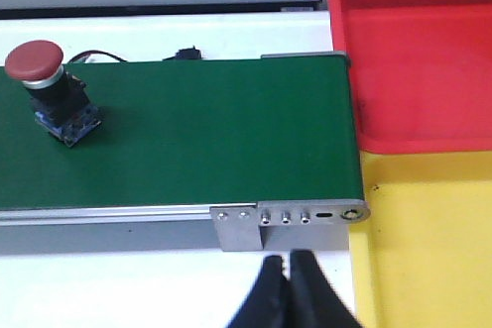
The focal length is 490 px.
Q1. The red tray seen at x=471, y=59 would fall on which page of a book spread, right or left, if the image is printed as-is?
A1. Right.

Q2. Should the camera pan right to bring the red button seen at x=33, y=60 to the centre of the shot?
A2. No.

